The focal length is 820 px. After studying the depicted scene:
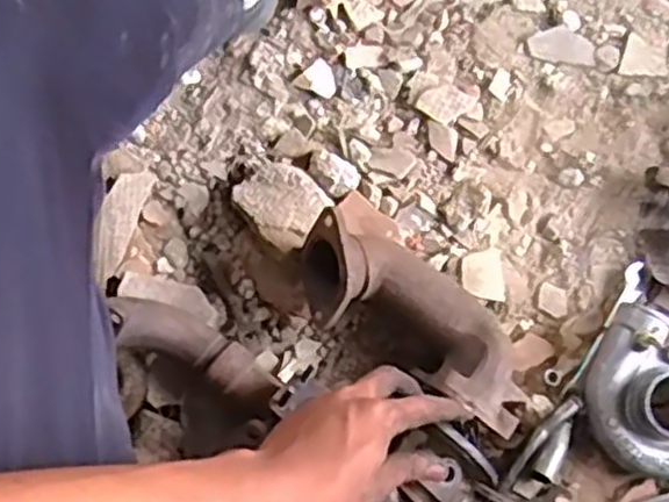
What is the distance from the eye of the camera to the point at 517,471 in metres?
0.736

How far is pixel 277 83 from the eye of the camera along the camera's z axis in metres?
0.843

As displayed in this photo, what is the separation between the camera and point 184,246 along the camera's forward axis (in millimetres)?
807

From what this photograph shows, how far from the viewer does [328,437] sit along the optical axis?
51.5 centimetres

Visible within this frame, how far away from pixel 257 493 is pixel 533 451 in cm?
36.1

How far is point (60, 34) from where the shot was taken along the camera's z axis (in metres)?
0.483

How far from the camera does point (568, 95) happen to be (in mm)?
847

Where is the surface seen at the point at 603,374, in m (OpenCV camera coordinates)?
(0.248, 0.114, 0.749)

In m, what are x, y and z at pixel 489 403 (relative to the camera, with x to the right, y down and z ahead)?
(0.131, 0.129, 0.686)

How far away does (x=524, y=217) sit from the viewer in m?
0.819

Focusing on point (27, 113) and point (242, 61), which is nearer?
point (27, 113)

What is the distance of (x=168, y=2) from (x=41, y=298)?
311 millimetres

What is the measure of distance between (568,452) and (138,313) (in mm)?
411

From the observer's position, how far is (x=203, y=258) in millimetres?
803

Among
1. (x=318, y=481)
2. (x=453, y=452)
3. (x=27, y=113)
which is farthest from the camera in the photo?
(x=453, y=452)

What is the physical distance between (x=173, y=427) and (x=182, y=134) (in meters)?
0.294

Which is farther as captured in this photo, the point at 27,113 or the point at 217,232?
the point at 217,232

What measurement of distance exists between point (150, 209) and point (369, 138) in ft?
0.758

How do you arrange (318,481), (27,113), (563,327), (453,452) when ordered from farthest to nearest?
(563,327) → (453,452) → (318,481) → (27,113)

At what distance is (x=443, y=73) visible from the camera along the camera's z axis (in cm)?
84.6

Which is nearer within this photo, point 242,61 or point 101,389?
point 101,389

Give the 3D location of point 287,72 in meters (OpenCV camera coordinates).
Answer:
(-0.048, -0.184, 0.846)

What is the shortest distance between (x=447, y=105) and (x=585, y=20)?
0.180m
